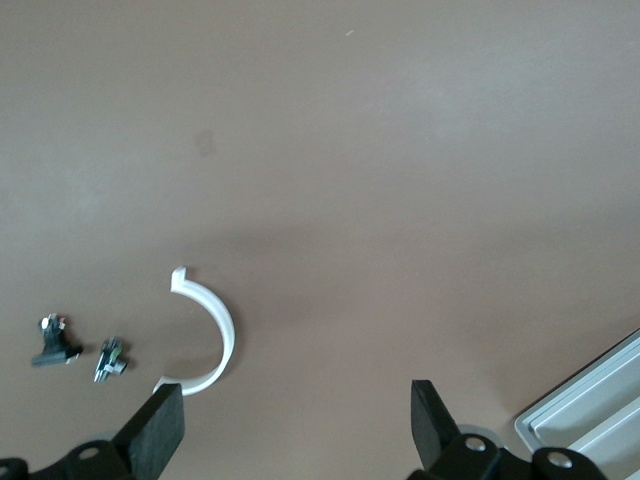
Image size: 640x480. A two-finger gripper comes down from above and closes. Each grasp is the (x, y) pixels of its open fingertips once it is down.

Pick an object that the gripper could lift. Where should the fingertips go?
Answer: [[36, 312], [71, 366]]

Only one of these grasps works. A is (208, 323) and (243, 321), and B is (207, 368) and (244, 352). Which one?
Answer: A

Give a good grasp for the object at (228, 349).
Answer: [[216, 331], [241, 330]]

